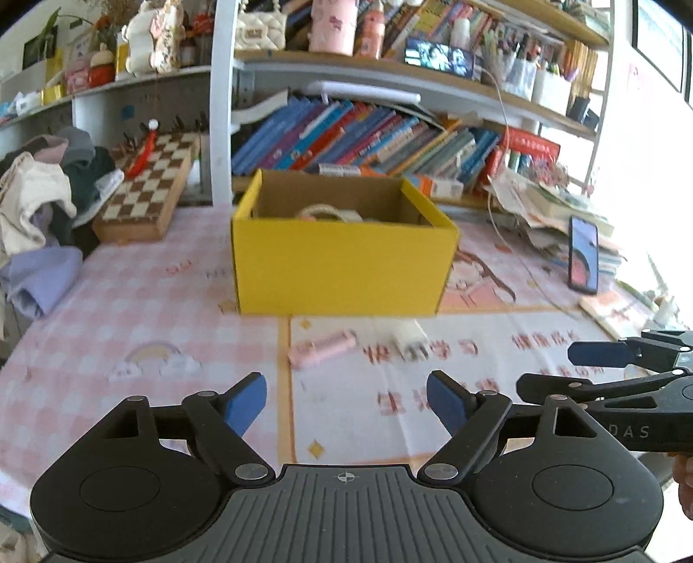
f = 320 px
> How far off is the white charger plug at (412, 340) from whoever took this picture?
Around 32.1 cm
> Estimate the distance between the camera and the chessboard at (147, 191).
Around 47.6 cm
> How much farther off is point (440, 313) than the pink oblong gadget at (323, 347)?
Around 9.3 cm
> Please determine whether point (288, 155) is closer to the camera than the pink checked cloth at (130, 312). (yes/no)
No
> Can you tell me which is farther away, point (360, 88) or point (169, 283)?
Point (360, 88)
> In this picture, how far from the camera is point (552, 76)?
Around 50.3 cm
